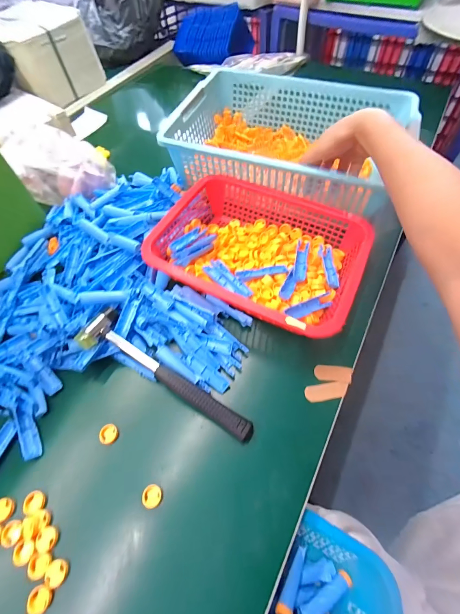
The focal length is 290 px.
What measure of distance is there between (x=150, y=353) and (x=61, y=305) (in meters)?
0.131

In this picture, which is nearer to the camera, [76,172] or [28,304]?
[28,304]

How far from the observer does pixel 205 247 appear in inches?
17.74

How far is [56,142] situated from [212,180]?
1.167ft

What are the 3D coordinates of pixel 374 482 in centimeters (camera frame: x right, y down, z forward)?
(47.1, 57.2, 96.1)

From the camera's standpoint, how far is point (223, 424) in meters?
0.340

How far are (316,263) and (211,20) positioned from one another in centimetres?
88.7

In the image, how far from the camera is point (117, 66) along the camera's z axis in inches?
36.92

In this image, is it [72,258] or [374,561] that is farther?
[72,258]

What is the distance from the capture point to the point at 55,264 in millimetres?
473

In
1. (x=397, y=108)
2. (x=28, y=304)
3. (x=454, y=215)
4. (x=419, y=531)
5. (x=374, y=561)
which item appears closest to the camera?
(x=454, y=215)

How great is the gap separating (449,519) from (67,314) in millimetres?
1124

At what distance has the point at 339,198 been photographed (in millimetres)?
454

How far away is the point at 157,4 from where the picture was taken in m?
0.948

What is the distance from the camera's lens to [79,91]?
820 millimetres

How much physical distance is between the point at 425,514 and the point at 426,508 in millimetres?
21

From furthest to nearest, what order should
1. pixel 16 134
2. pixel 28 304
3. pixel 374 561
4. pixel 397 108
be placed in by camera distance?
1. pixel 16 134
2. pixel 397 108
3. pixel 28 304
4. pixel 374 561

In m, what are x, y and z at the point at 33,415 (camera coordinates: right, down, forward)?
(-0.240, 0.132, 0.359)

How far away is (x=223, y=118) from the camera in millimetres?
637

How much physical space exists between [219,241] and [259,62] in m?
0.603

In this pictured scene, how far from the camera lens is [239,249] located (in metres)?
0.470

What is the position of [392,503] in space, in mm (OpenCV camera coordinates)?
(512, 618, 928)

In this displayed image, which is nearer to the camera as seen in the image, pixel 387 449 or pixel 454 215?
pixel 454 215
